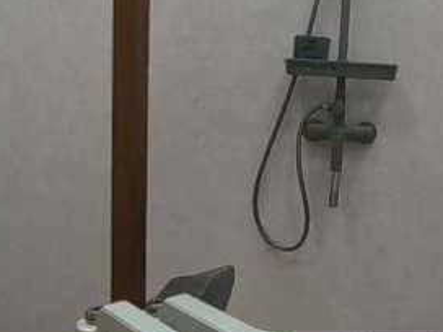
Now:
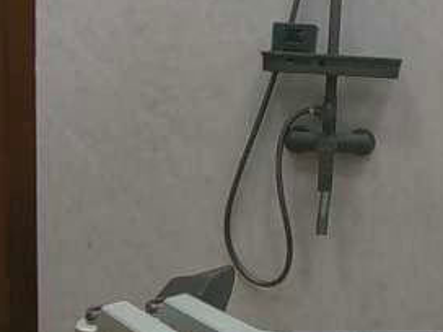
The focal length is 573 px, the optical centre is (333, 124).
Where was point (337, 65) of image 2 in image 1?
[346, 70]
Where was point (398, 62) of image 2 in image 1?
[395, 67]
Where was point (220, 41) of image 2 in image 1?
[250, 49]
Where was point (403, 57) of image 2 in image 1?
[399, 63]
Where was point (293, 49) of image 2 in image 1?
[311, 57]
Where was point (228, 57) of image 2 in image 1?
[257, 63]
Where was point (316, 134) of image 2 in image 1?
[329, 125]
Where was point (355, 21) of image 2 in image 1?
[360, 34]
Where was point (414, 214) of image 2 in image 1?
[408, 191]
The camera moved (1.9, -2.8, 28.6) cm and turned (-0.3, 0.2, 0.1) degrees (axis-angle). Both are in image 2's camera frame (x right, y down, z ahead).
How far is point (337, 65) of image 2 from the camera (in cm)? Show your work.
Same point in image 1: (346, 70)
Lens distortion: small
With the camera's turn undone = (346, 70) rotated by (0.3, -0.2, -0.1) degrees = (344, 67)
Disparity in x = 344 - 337 = 7 px, too small to triangulate
Depth: about 116.2 cm
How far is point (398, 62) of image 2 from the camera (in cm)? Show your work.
Same point in image 1: (395, 67)
Lens distortion: small
With the camera's turn undone = (395, 67) rotated by (0.3, -0.2, -0.1) degrees = (393, 64)
Disparity in x = 393 - 398 = -5 px, too small to triangulate
Depth: about 118.4 cm
